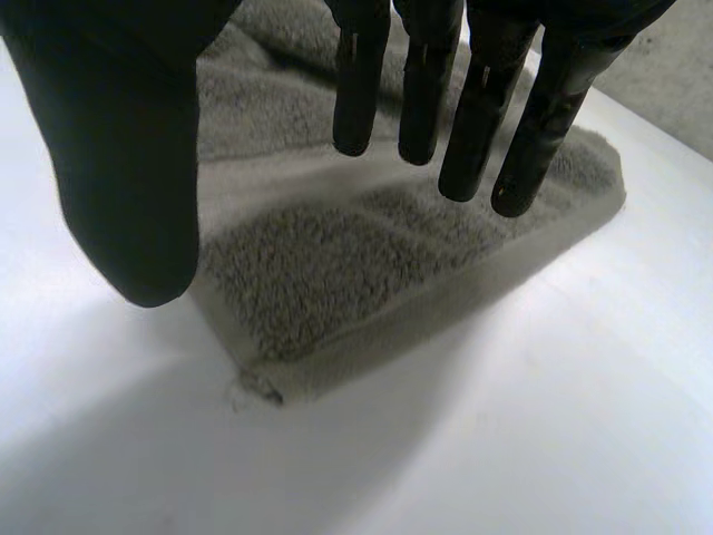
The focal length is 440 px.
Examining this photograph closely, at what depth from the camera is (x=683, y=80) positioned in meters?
0.566

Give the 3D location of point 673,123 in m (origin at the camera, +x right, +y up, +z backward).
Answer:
(0.434, 0.190, -0.587)

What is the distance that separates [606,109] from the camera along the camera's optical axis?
57.5 centimetres

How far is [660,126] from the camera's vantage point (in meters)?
0.596

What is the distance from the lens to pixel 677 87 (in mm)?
571

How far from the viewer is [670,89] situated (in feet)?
1.894

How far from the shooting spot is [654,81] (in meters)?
0.585

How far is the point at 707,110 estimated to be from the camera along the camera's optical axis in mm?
561

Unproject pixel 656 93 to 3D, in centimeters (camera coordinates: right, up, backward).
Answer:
(41.1, 23.1, -58.8)

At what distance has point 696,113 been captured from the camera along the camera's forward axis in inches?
22.40

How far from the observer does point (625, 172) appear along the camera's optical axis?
1.477 ft
